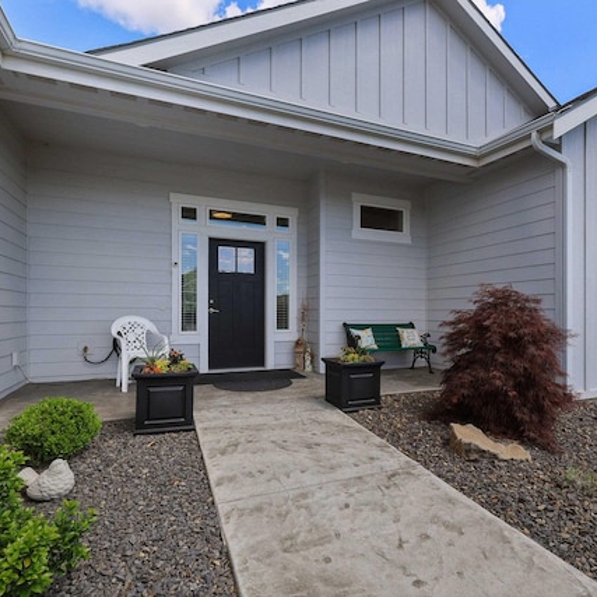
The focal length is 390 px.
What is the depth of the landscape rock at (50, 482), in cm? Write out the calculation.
Edge pixels: (28, 498), (68, 462)
Real size ≈ 29.3 cm
Size in pixels = sqrt((68 - 28)^2 + (498 - 462)^2) = 54 px
Depth = focal length * real size / size in pixels = 390 * 29.3 / 54 = 211.6 cm
